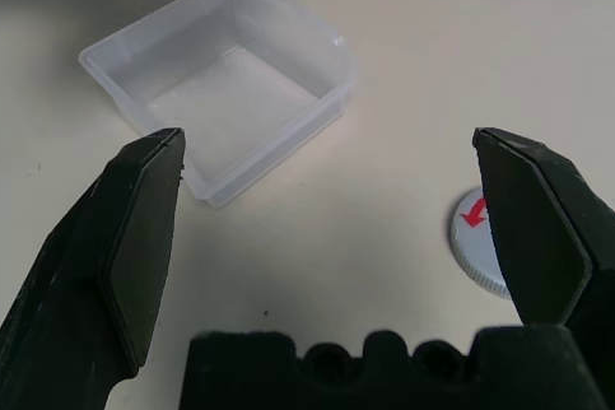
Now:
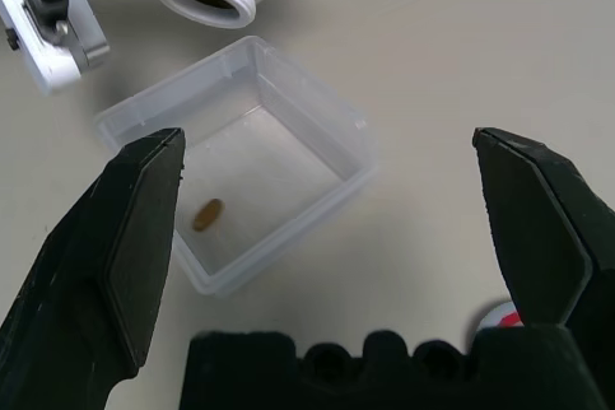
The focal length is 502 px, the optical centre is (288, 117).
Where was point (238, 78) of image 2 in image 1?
[215, 15]
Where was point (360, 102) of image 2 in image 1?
[337, 31]
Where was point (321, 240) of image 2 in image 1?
[303, 159]
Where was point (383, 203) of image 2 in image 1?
[362, 121]
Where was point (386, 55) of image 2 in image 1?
out of view
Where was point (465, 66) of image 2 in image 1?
out of view
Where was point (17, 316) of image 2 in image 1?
on the gripper
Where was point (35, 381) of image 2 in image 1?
on the gripper
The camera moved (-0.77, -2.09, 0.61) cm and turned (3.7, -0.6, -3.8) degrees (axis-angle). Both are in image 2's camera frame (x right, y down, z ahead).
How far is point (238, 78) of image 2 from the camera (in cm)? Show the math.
In image 1: (215, 15)
Lens distortion: small
Without the rotation = (215, 15) rotated by (-3.7, 0.6, 3.8) degrees = (227, 44)
Shift in y = 44 - 78 = -34 px
Pixels from centre = 44 - 117 = -73 px
Depth = (focal length * move down - pixels from centre * move ahead) / shift = (502 * (-2.09) - (-73) * 0.61) / (-34) = (-1049.18 - (-44.53)) / (-34) = -1004.65 / (-34) = 29.5 cm
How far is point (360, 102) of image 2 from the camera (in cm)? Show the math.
In image 1: (337, 31)
Lens distortion: small
Without the rotation = (337, 31) rotated by (-3.7, 0.6, 3.8) degrees = (346, 68)
Shift in y = 68 - 102 = -34 px
Pixels from centre = 68 - 117 = -49 px
Depth = (focal length * move down - pixels from centre * move ahead) / shift = (502 * (-2.09) - (-49) * 0.61) / (-34) = (-1049.18 - (-29.89)) / (-34) = -1019.29 / (-34) = 30.0 cm
